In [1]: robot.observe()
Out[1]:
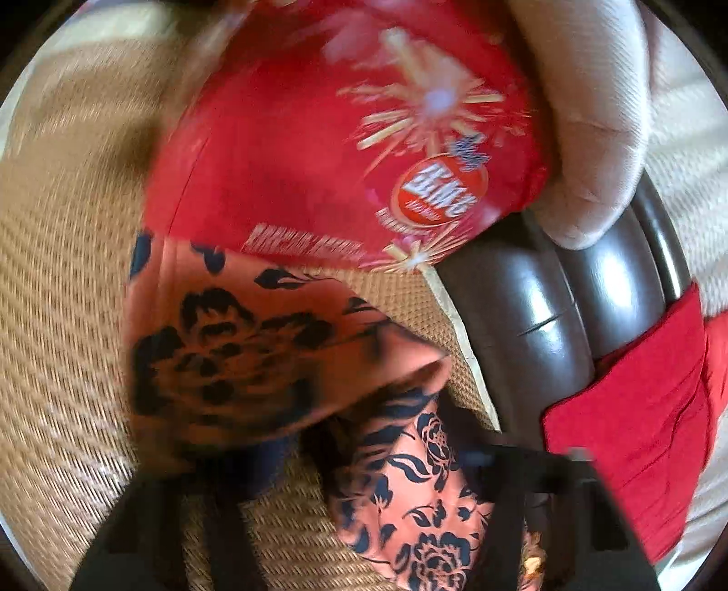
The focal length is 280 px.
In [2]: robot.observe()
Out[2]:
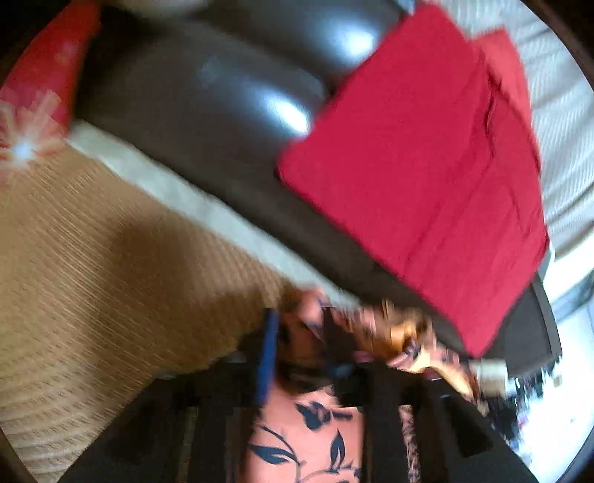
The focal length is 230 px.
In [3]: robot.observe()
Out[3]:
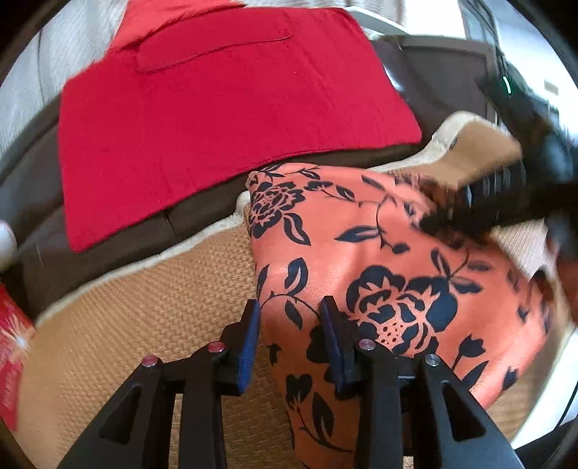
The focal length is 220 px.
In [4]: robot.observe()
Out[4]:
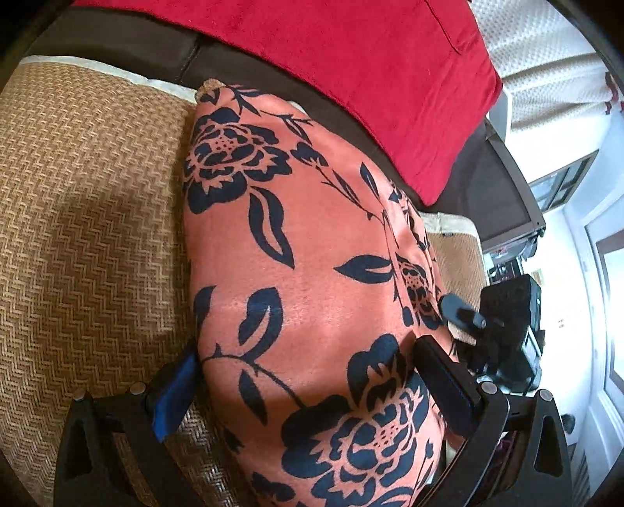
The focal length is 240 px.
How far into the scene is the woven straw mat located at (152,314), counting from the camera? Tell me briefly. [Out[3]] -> 238 millimetres from the camera.
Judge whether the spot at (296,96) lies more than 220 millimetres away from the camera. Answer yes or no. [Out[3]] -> Yes.
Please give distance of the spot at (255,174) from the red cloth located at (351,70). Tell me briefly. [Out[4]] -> About 307 millimetres, straight-line.
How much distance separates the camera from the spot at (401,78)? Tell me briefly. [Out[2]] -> Estimated at 184 millimetres.
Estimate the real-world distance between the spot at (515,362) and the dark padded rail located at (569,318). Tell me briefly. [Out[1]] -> My estimate is 108 millimetres.
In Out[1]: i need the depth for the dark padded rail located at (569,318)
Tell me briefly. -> Somewhere near 330 millimetres.
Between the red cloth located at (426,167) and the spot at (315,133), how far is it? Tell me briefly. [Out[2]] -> Roughly 142 millimetres.
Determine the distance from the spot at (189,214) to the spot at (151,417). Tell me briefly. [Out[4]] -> About 85 millimetres.
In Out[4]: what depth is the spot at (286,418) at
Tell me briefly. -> 76 millimetres or so.
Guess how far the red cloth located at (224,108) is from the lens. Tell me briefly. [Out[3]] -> Its depth is about 365 millimetres.
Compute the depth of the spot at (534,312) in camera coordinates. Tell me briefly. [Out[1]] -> The camera is 334 millimetres from the spot at (534,312).
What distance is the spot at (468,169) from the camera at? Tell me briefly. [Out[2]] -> Close to 241 millimetres.
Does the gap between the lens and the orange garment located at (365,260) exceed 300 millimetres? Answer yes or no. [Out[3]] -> No.
